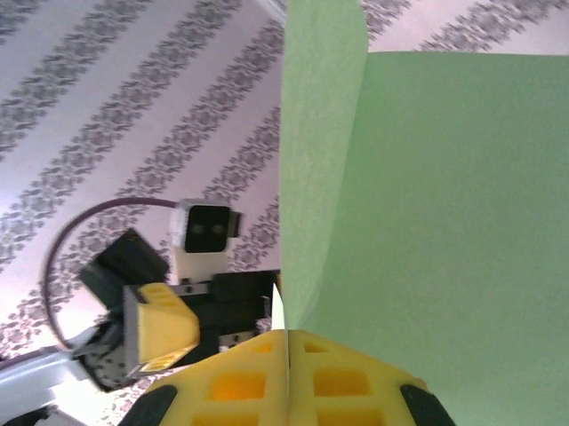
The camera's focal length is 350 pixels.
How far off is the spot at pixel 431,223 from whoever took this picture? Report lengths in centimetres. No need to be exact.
16 cm
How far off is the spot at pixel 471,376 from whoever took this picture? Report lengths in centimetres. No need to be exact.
15 cm
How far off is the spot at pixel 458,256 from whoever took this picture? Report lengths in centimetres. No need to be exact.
16 cm
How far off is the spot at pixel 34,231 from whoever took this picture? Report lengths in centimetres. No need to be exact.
71 cm
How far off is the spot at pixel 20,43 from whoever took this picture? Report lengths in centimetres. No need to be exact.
70 cm
